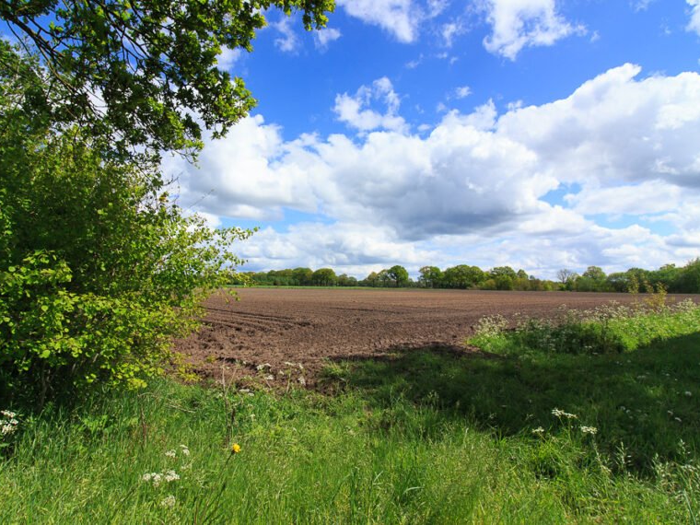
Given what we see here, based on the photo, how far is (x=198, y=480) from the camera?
8.70ft

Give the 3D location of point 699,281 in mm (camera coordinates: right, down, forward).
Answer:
(69090, 3829, 73340)

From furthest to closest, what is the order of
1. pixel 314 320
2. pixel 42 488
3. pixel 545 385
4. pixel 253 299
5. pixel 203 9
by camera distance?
pixel 253 299, pixel 314 320, pixel 545 385, pixel 203 9, pixel 42 488

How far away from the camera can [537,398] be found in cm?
613

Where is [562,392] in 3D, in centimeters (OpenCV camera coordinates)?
(373, 231, 640)

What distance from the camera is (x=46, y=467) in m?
2.90

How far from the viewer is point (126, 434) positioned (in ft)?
12.2

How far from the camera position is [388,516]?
2.50 metres

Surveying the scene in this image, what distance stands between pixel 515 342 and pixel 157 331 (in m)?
9.78

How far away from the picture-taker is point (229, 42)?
5.86m

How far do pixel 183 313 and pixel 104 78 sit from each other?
3629 mm

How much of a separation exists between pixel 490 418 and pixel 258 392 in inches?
150

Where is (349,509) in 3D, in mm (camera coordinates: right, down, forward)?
(-11, 1796, 2535)

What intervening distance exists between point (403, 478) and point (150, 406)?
3543 millimetres

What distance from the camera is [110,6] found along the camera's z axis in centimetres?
456

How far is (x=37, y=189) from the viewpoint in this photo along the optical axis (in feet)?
11.4

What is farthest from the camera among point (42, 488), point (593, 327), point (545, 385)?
point (593, 327)

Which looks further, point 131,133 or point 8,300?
point 131,133

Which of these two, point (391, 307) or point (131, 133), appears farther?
point (391, 307)

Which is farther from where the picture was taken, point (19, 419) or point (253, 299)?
point (253, 299)

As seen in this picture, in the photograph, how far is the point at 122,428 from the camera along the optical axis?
12.4 ft

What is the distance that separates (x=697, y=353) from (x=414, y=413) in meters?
8.23

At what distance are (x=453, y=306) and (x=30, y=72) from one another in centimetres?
3218
